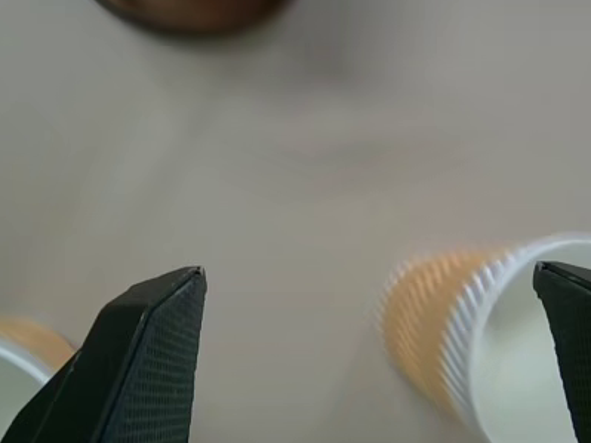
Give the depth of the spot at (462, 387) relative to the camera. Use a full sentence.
From the viewpoint of this photo, the spot at (462, 387) is 194 mm away.
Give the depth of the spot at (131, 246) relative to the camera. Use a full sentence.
From the viewpoint of this photo, the spot at (131, 246) is 213 mm away.
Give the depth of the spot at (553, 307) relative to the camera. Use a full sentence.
From the viewpoint of this photo, the spot at (553, 307) is 100 mm away.
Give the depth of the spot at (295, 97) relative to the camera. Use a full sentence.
From the viewpoint of this photo, the spot at (295, 97) is 230 mm away.
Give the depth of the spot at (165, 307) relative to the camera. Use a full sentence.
From the viewpoint of this photo, the spot at (165, 307) is 83 mm away.
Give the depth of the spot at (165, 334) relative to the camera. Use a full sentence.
From the viewpoint of this photo, the spot at (165, 334) is 82 mm away.
